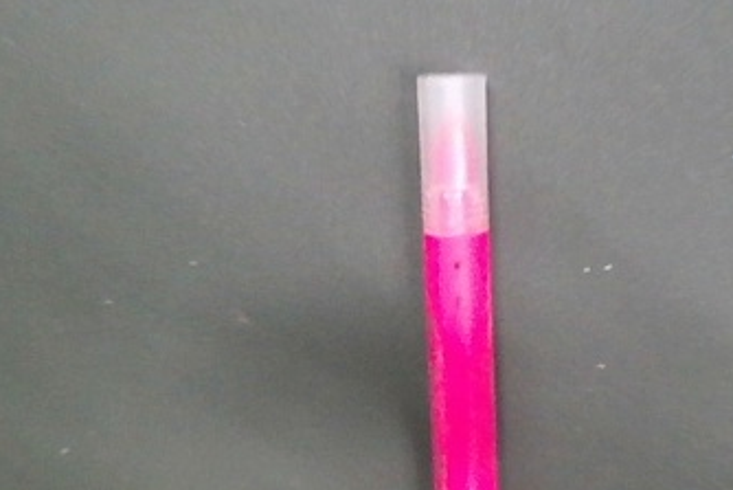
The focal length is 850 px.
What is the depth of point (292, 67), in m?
0.195
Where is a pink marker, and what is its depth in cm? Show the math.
Position in the image: (461, 374)
Endpoints: (428, 350), (494, 347)
Apparent span = √((494 - 428)² + (350 - 347)²) = 66 px
Physical span ≈ 1.5 cm
Depth = focal length · physical span / apparent span = 850 · 1.5 / 66 = 19.3 cm
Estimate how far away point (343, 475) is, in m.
0.214
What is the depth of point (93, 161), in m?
0.202
